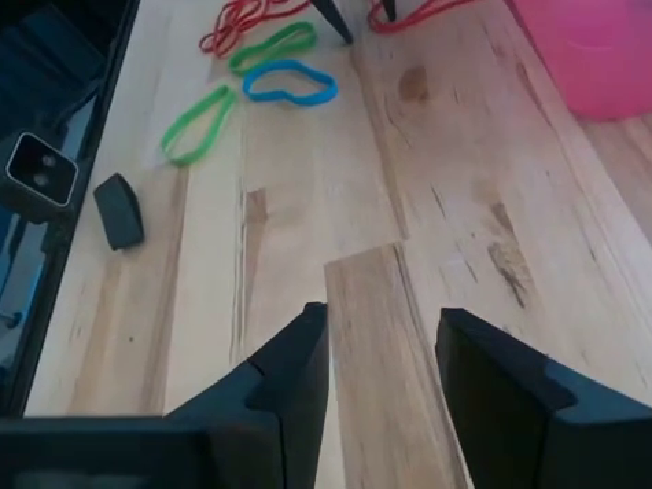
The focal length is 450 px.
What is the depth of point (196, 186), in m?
0.286
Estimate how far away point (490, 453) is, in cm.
7.5
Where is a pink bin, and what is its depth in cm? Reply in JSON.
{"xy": [614, 55], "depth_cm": 20.3}
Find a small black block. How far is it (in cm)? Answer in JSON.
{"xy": [113, 194], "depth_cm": 28.3}
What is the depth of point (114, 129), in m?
0.362
